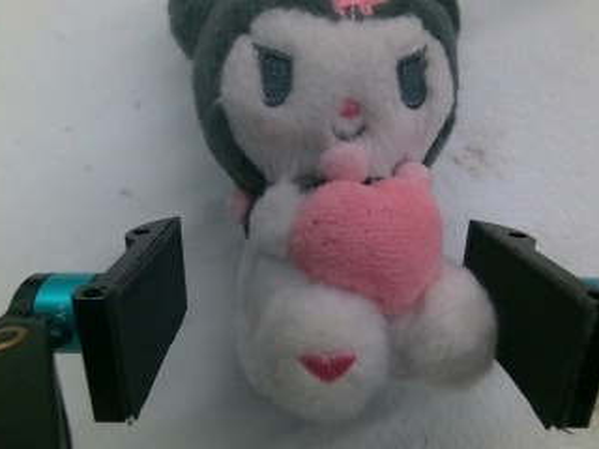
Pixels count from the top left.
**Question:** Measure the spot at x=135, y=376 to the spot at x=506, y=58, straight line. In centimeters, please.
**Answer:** 14.4 cm

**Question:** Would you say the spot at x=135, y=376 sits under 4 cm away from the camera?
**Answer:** No

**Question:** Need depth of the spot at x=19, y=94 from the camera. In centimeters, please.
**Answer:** 14.0 cm

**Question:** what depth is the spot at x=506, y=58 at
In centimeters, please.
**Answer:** 13.7 cm

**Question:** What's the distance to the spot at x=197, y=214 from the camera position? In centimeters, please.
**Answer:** 12.9 cm

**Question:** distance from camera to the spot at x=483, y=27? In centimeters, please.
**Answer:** 13.9 cm

